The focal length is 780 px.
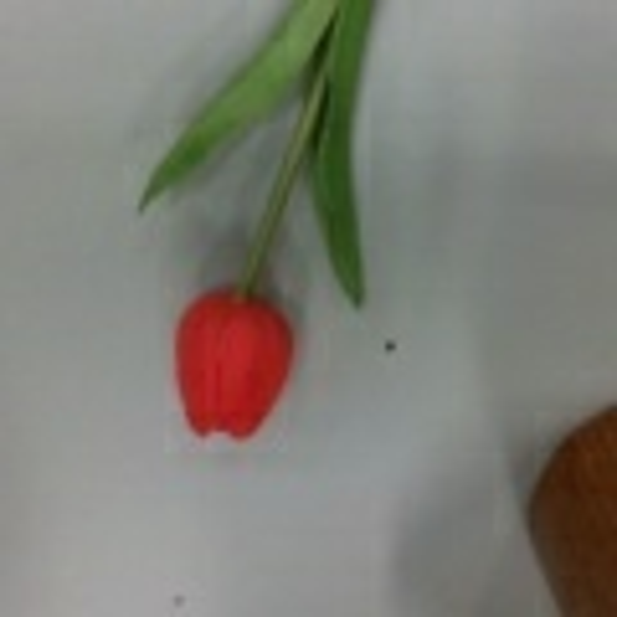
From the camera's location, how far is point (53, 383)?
25.0 centimetres

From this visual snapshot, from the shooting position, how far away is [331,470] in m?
0.266

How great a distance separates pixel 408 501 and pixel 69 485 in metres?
0.116

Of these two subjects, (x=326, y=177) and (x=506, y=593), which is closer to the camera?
(x=326, y=177)

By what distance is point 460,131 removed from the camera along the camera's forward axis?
0.737 ft

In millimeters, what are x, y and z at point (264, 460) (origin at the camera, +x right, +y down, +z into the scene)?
(-23, 43, 264)

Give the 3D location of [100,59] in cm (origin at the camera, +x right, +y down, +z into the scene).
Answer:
(-6.4, -7.5, 21.6)

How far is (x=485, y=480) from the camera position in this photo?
268 mm

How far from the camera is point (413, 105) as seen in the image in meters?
0.222

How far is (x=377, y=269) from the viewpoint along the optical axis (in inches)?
9.43

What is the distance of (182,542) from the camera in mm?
275

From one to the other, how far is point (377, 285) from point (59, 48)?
0.111 metres

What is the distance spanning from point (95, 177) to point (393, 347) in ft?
0.340

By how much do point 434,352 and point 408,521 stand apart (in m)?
0.065

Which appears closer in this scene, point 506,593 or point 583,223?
point 583,223

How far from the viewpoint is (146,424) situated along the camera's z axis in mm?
257

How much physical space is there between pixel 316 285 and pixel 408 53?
7.2cm

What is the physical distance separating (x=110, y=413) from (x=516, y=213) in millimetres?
144

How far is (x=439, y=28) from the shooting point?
0.705 feet

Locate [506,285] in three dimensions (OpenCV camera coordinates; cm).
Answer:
(5.4, -1.5, 24.2)

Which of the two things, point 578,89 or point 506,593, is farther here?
point 506,593
